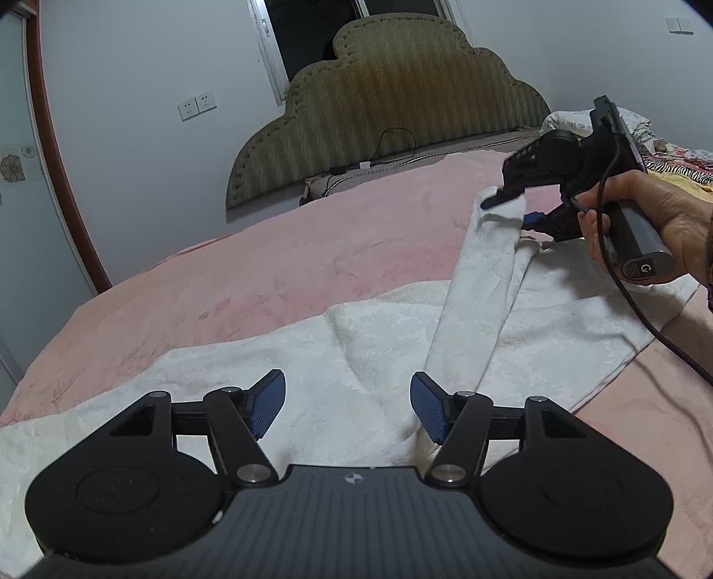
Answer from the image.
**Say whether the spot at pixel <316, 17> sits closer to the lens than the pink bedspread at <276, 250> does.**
no

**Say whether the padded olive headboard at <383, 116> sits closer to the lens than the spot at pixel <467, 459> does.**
no

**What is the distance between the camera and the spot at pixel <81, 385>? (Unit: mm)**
Around 333 millimetres.

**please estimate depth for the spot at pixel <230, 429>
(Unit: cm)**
Depth: 7.7 centimetres.

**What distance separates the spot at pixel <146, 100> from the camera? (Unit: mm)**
About 1139 millimetres from the camera.

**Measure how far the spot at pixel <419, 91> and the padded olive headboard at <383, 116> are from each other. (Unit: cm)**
I get 26.1 centimetres.

